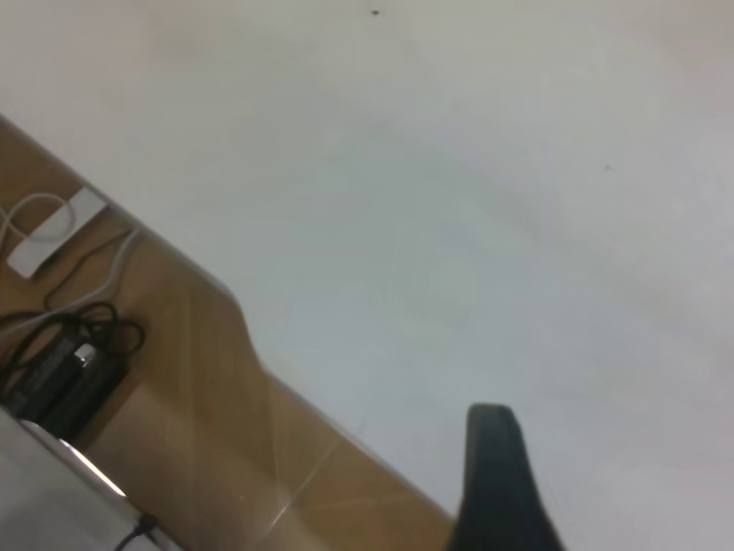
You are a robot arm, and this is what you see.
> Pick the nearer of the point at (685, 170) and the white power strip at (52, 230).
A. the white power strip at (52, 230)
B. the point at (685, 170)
B
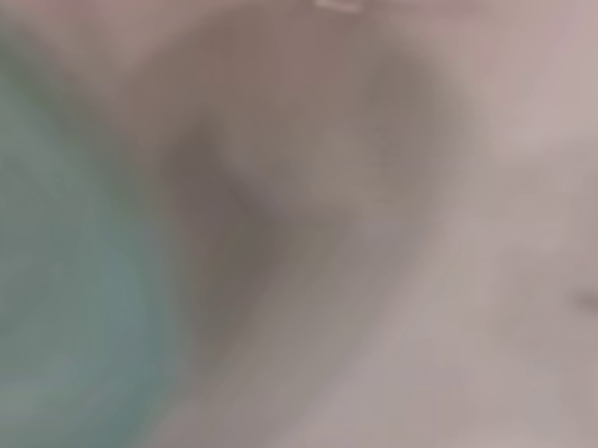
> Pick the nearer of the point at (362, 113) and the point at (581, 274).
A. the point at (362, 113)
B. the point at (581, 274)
B
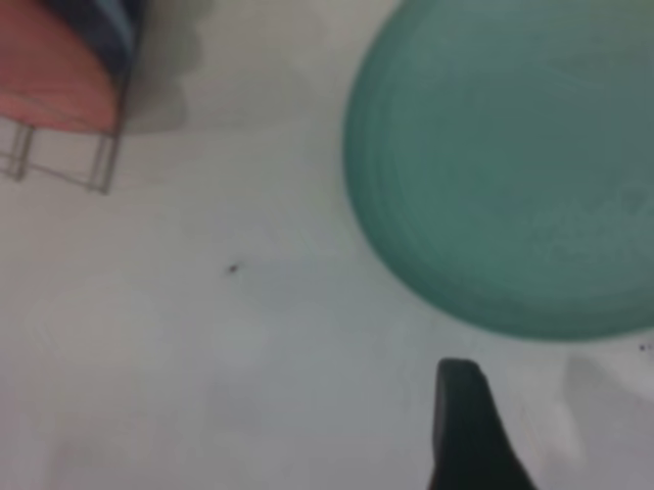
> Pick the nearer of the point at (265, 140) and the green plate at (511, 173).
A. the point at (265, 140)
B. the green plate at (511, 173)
B
